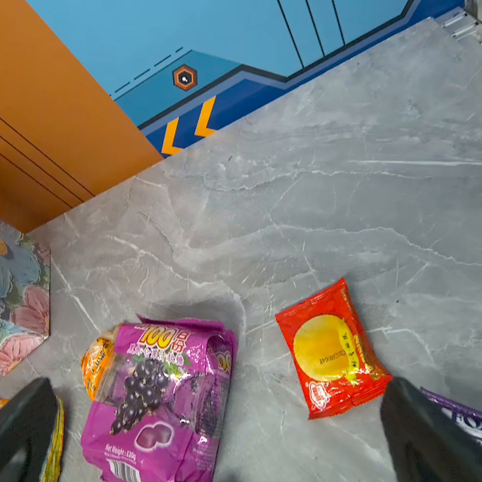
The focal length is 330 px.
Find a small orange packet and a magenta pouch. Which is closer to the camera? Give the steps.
Small orange packet: pixel (342, 375), depth ≈ 30.7 cm
Magenta pouch: pixel (156, 413), depth ≈ 34.2 cm
Comparison: 30.7 < 34.2
Closer: small orange packet
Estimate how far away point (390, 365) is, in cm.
30.8
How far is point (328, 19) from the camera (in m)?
0.538
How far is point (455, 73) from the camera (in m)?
0.440
